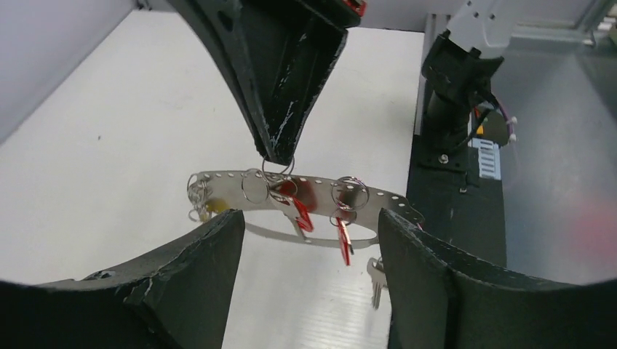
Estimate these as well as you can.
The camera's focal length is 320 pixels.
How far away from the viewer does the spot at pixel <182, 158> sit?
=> 50.5 cm
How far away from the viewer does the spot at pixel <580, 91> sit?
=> 53.4 cm
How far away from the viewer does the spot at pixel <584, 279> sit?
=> 37.3 cm
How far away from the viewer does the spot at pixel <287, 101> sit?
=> 17.2 cm
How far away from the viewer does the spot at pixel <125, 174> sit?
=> 49.6 cm
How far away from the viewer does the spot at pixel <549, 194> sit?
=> 43.6 cm
